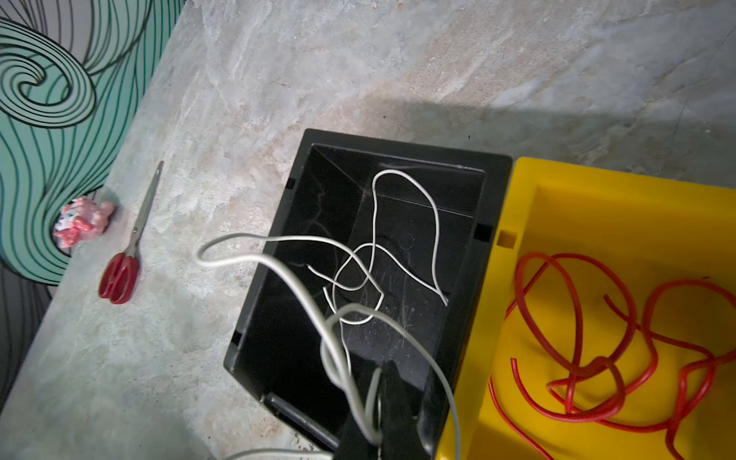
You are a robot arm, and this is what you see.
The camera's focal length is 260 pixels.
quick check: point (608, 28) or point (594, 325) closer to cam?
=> Of point (608, 28) and point (594, 325), the shallower in depth is point (594, 325).
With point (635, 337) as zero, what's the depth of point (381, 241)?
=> Point (381, 241) sits deeper in the scene than point (635, 337), by 6.8 cm.
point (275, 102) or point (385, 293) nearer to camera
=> Between point (275, 102) and point (385, 293), the lens is nearest to point (385, 293).
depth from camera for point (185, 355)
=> The camera sees point (185, 355) at a depth of 26.7 cm.
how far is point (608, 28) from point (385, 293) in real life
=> distance from point (385, 293) to point (608, 28) is roughly 24.0 cm
